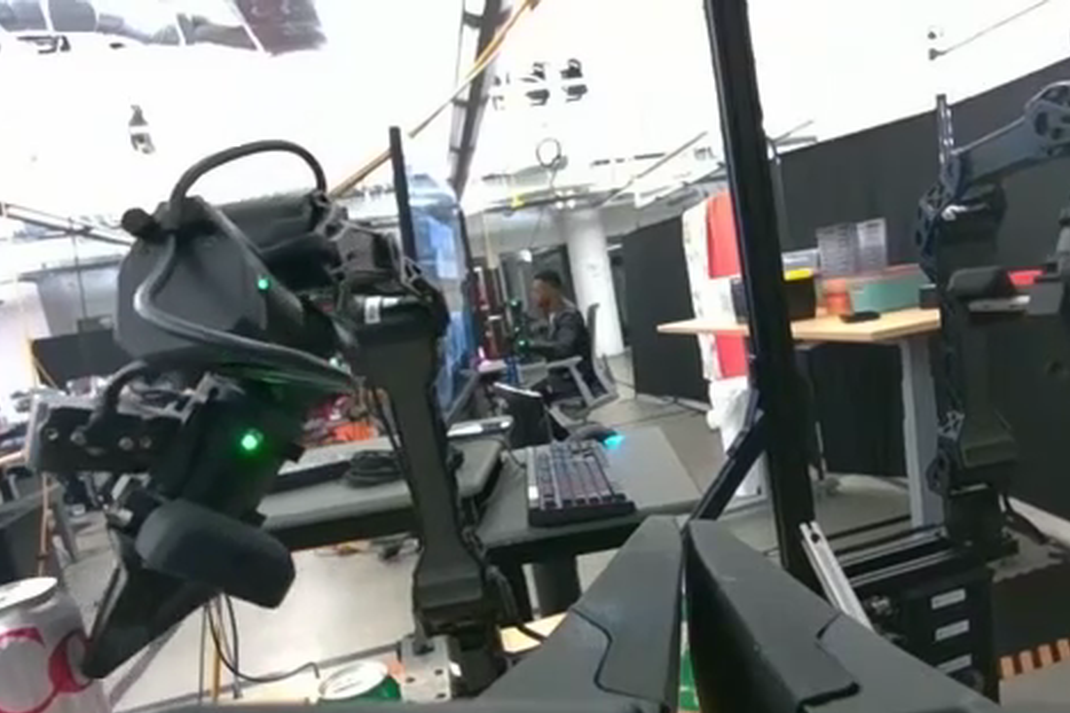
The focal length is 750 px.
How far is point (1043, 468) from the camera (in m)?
2.807
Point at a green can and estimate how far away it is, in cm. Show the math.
Position in the image: (360, 684)
Edges: (321, 683), (392, 680)
Apparent span = sqrt((392 - 321)^2 + (683 - 680)^2) = 71 px
Physical span: about 5.7 cm
Distance from the camera = focal length * physical span / apparent span = 750 * 5.7 / 71 = 60.2 cm
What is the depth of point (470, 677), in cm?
75.2
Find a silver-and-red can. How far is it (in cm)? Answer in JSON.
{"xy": [19, 709], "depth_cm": 35.7}
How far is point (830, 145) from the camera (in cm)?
336.5
